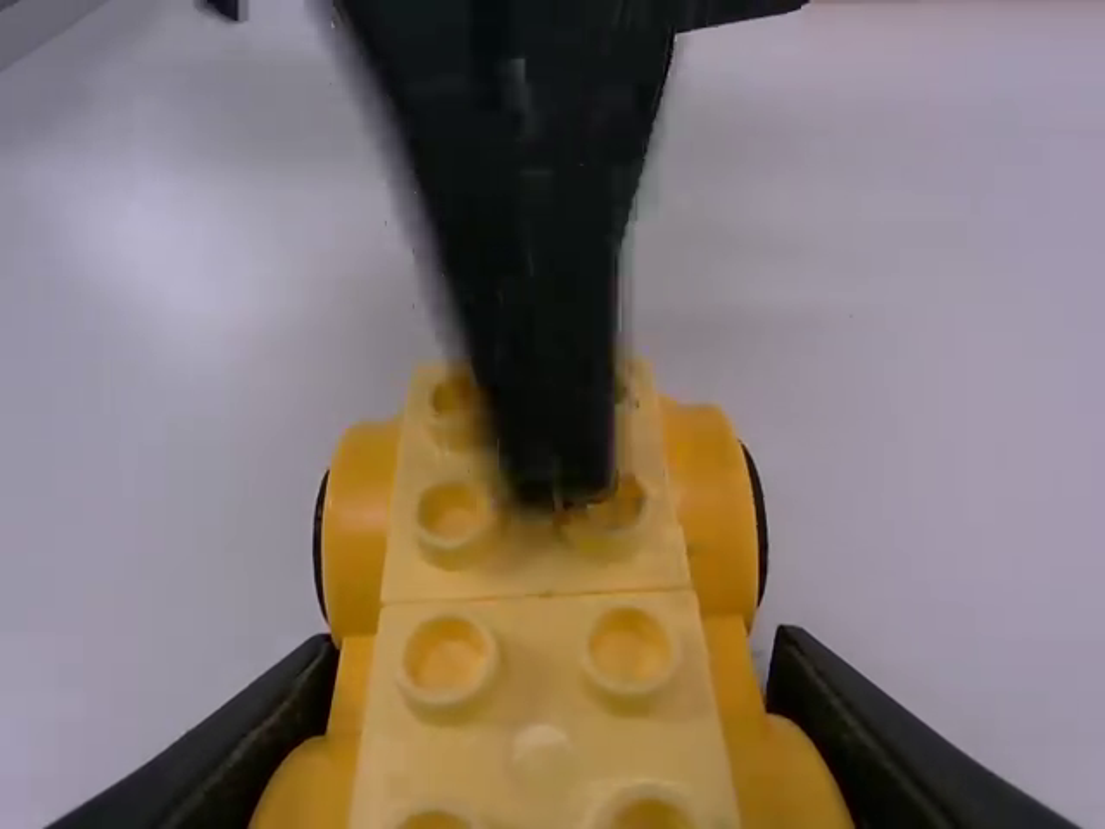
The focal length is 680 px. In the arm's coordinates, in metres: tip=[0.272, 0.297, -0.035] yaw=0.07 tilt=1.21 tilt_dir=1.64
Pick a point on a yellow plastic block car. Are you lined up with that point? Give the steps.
Yellow plastic block car: at (539, 689)
Where the gripper would land if it went straight down: (559, 670)
Error right in the image: about -0.001 m
Error up in the image: about -0.015 m
Image right, in the arm's axes = (cos(yaw), sin(yaw)) = (cos(0.07), sin(0.07)) = (0.998, 0.070)
Image up, in the arm's axes = (-sin(yaw), cos(yaw)) = (-0.070, 0.998)
Move = error right * image right + error up * image up = -0.001 * (0.998, 0.070) + (-0.015) * (-0.070, 0.998) = (0.000, -0.015) m
Goal = tip + move = (0.272, 0.297) + (0.000, -0.015) = (0.272, 0.282) m
Length of the move = sqrt(0.000^2 + (-0.015)^2) = 0.015 m
Lined up (within 0.02 m)? 0.015 < 0.02, so yes
